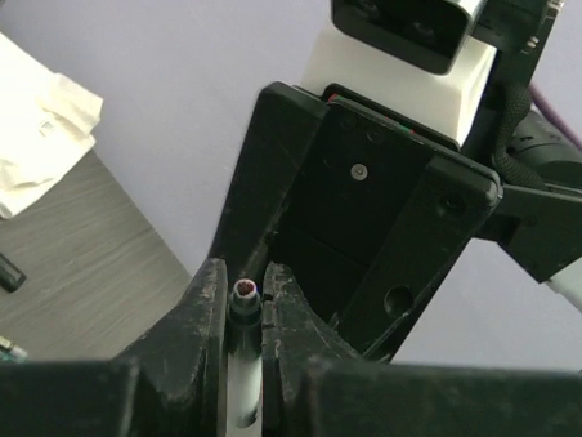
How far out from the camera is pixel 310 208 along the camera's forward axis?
188mm

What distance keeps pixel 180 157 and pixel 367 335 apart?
641mm

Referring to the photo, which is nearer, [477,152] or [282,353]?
[282,353]

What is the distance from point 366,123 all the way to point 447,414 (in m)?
0.150

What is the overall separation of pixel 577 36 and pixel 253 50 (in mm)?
379

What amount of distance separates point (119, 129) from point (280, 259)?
663 mm

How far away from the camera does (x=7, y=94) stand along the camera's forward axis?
0.636 meters

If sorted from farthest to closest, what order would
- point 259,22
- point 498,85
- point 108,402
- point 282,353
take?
point 259,22
point 498,85
point 282,353
point 108,402

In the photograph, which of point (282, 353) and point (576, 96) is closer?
point (282, 353)

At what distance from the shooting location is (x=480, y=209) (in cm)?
16.7

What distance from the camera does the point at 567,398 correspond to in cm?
3.4

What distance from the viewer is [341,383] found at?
0.034 metres

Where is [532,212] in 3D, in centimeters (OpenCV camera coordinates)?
(10.7, -0.3, 25.6)

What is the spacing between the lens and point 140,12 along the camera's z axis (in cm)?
74.5

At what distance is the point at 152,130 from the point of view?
780mm

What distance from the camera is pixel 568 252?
0.274 m

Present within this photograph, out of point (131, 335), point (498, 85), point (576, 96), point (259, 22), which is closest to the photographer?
point (498, 85)

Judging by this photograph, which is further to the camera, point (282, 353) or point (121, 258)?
point (121, 258)

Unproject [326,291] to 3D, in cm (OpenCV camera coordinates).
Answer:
(1.2, 2.5, 19.0)

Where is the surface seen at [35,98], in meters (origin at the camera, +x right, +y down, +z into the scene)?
(-0.323, -0.151, 0.676)

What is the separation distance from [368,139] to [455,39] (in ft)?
0.126

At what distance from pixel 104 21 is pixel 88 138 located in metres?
0.171

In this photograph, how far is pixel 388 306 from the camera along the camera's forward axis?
0.583 feet
